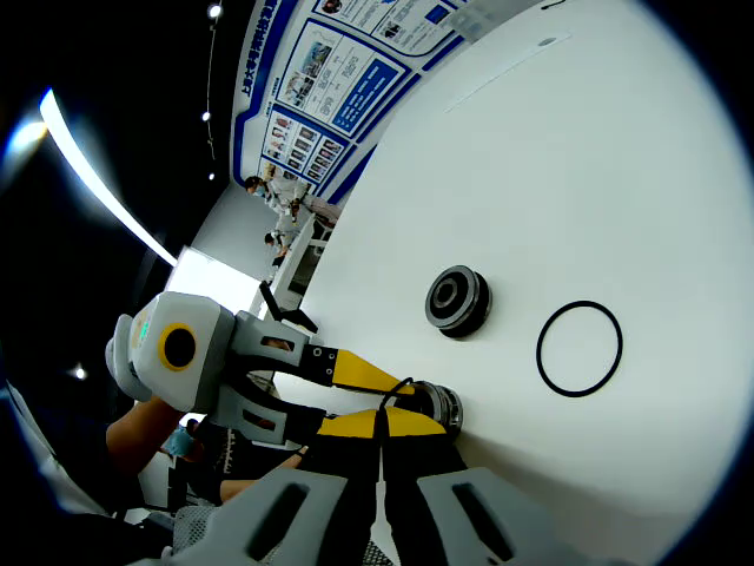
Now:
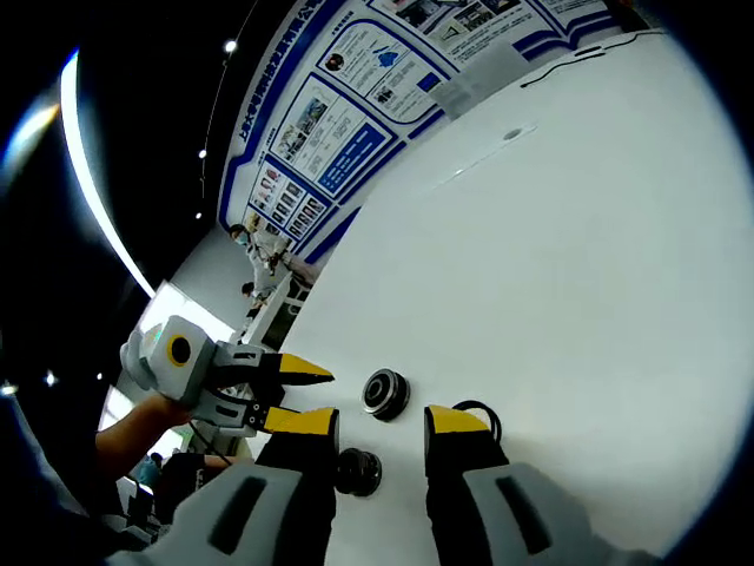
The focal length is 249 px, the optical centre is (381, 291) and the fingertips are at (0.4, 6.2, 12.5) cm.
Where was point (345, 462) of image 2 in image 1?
[415, 400]
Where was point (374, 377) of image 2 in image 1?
[441, 278]
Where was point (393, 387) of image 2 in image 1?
[473, 288]
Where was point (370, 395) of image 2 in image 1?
[440, 302]
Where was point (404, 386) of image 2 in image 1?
[485, 289]
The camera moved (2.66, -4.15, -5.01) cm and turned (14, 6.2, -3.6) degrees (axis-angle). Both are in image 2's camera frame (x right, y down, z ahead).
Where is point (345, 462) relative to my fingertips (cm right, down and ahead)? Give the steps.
Same point in image 1: (415, 400)
Lens distortion: too large to triangulate
Estimated depth ≈ 16.1 cm
Right of the camera ≈ -2.8 cm
Down from the camera ≈ 13.4 cm
From the fingertips = (right, down, depth) - fingertips = (-2.8, 13.4, 16.1) - (0.4, 6.2, 12.5) = (-3.2, 7.2, 3.6) cm
Is that point where the fingertips would close? no
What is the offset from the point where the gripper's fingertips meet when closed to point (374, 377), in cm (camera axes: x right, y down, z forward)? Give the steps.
Same point in image 1: (441, 278)
Lens distortion: small
Corrected for the turn = (441, 278) rotated by (-14, -6.2, 3.6) degrees = (413, 342)
Disparity in x = 413 - 374 = 39 px
Pixels from centre = 413 - 381 = 32 px
Depth = (focal length · move right - pixels from centre · move ahead) / disparity = (249 · 2.66 - 32 · (-5.01)) / 39 = (662.34 - (-160.32)) / 39 = 822.66 / 39 = 21.1 cm
Right of the camera ≈ -0.7 cm
Down from the camera ≈ 7.6 cm
From the fingertips = (right, down, depth) - fingertips = (-0.7, 7.6, 21.1) - (0.4, 6.2, 12.5) = (-1.1, 1.4, 8.6) cm
Is that point where the fingertips would close? no
